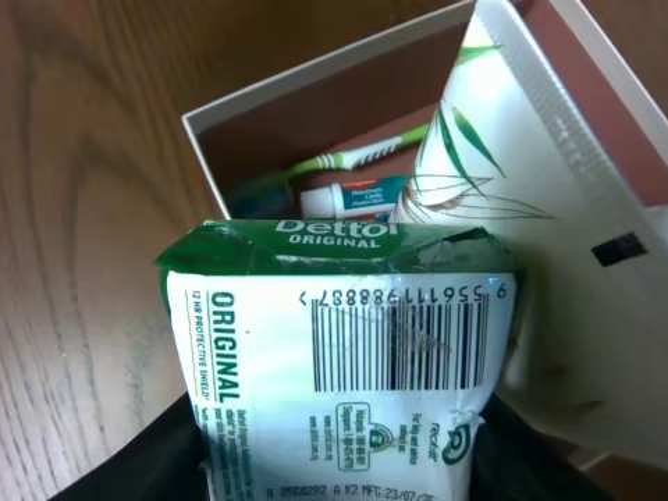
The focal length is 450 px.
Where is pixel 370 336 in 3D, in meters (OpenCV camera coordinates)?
(0.005, 0.012, 0.064)

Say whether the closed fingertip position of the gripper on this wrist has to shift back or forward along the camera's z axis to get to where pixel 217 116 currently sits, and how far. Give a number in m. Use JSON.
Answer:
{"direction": "forward", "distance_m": 0.092}

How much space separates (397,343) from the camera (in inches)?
2.52

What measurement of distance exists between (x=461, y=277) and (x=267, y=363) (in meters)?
0.030

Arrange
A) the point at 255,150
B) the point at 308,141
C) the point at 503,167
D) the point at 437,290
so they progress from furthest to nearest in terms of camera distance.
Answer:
the point at 308,141 > the point at 255,150 > the point at 503,167 > the point at 437,290

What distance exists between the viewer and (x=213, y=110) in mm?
184

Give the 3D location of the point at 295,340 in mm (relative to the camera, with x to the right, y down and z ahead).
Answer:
(-5, 13, 64)

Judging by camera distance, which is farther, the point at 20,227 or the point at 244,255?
the point at 20,227

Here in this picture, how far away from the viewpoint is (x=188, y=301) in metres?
0.063

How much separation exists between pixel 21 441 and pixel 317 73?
23.9 cm

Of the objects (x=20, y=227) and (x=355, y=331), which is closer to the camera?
(x=355, y=331)

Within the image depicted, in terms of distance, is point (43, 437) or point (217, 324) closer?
point (217, 324)

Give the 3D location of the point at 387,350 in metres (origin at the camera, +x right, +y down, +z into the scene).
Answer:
(0.008, 0.014, 0.064)

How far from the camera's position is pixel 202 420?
0.070 m

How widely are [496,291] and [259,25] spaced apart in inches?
11.60

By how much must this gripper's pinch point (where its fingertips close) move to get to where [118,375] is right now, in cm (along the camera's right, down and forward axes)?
(-11.8, 3.3, 15.1)

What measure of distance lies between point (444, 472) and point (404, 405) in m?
0.015

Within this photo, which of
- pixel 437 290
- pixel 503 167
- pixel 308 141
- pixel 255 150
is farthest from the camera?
pixel 308 141

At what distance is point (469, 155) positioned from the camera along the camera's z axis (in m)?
0.088

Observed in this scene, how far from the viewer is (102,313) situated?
0.253 m

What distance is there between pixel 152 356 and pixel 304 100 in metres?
0.159

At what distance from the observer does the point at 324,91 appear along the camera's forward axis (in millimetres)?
209

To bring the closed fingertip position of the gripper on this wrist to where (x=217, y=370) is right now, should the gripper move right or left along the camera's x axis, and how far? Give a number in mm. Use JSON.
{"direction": "left", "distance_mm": 18}

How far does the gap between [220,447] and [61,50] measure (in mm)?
311

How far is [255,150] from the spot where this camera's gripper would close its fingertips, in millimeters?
164

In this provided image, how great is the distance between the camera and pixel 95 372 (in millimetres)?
245

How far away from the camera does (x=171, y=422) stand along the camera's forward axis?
0.237 feet
